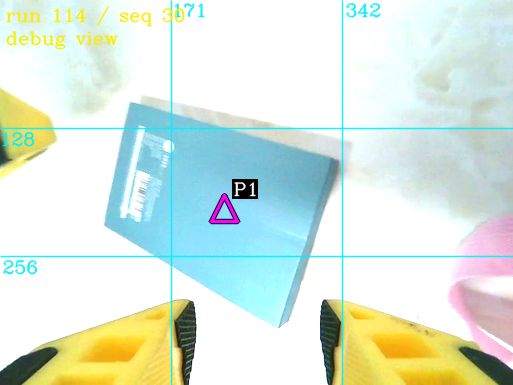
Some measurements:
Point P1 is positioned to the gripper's left.
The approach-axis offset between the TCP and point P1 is 0.087 m.
